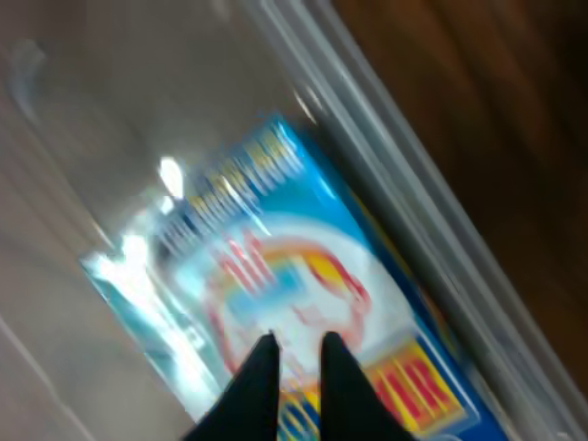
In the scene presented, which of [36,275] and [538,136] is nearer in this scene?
[538,136]

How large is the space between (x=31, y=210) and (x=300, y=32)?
0.149 metres

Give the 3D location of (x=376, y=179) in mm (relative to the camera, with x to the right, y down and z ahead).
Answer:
(36, -18, 173)

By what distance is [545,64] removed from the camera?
0.161 meters

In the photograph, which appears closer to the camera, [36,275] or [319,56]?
[319,56]

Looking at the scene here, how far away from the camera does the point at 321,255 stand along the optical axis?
0.135m

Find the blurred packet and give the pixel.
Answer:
(266, 239)

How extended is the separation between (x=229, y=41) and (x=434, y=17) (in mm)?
86

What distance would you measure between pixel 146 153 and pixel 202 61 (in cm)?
4.8

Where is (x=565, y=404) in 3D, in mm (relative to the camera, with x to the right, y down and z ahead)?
(126, 86, 182)

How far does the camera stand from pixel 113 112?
17.8cm

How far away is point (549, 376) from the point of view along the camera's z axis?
0.592 ft

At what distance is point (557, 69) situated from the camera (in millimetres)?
161

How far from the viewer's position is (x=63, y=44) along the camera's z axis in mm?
175

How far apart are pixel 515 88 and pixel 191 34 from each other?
13.9 cm

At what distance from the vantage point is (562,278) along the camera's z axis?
0.568 feet

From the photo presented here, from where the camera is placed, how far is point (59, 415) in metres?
0.205
